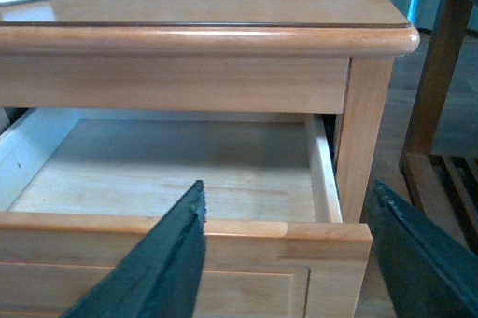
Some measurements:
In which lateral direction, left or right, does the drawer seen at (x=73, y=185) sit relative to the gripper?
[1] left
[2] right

[1] left

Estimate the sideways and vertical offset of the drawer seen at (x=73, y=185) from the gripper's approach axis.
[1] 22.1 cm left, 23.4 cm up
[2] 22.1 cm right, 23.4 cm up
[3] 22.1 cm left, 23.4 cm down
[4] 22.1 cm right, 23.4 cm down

[3] 22.1 cm left, 23.4 cm down

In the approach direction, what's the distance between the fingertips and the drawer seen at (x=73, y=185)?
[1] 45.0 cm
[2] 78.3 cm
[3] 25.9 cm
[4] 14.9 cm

[3] 25.9 cm

